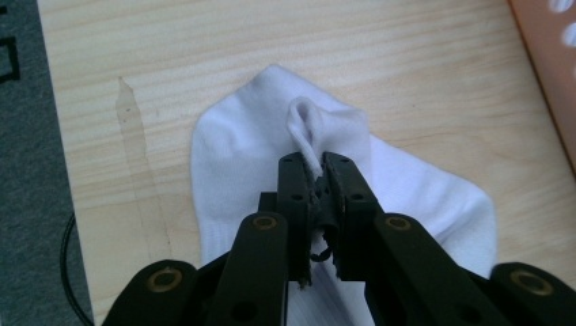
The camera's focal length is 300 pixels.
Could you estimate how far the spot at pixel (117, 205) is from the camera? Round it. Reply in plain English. From the look of it, the spot at pixel (117, 205) is 0.13 m from the camera.
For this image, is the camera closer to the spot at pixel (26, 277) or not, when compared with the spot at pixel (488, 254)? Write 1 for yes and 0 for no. 0
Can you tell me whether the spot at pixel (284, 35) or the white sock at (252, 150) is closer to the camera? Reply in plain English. From the camera's viewpoint, the closer of the spot at pixel (284, 35) and the white sock at (252, 150) is the white sock at (252, 150).
